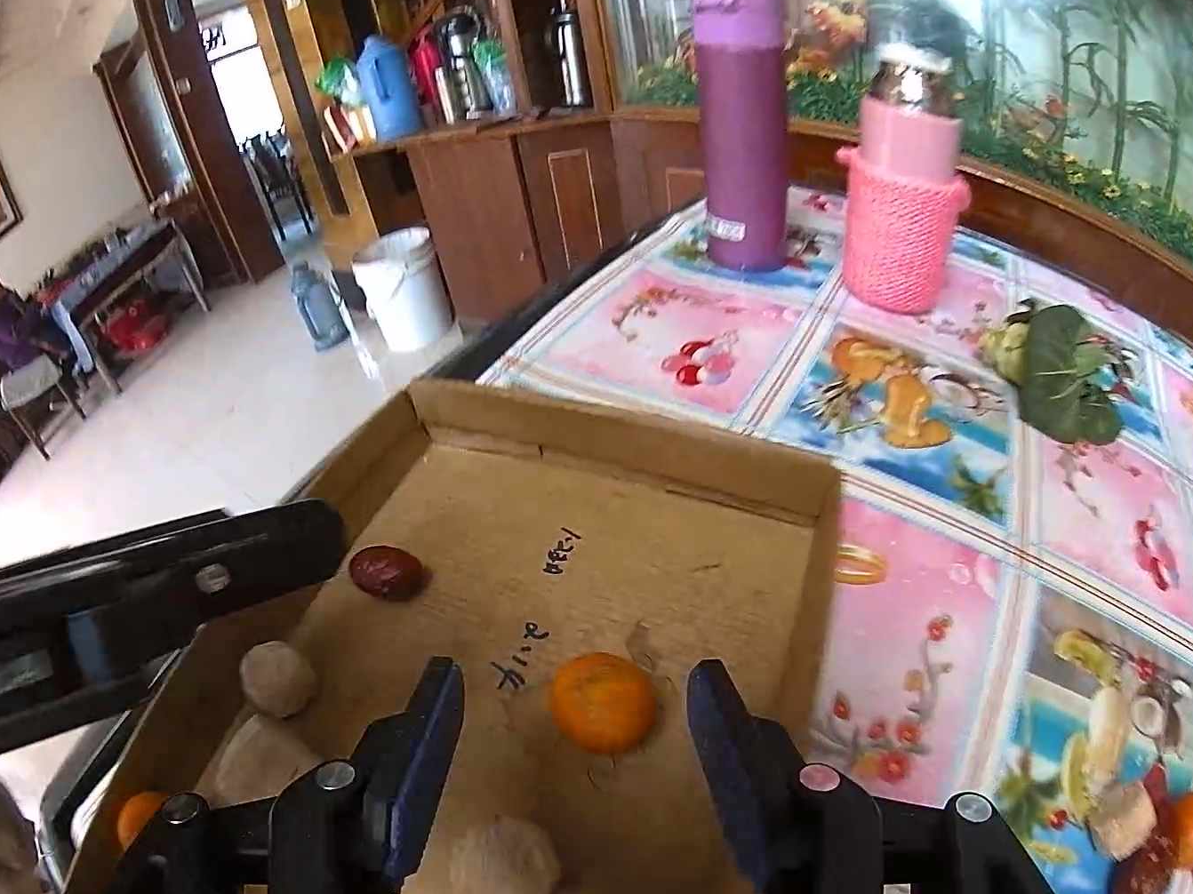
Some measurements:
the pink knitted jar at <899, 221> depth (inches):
10.0
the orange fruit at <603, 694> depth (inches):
6.0
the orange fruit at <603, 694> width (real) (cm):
3.2
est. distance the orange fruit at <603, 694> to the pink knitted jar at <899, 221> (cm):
32.3
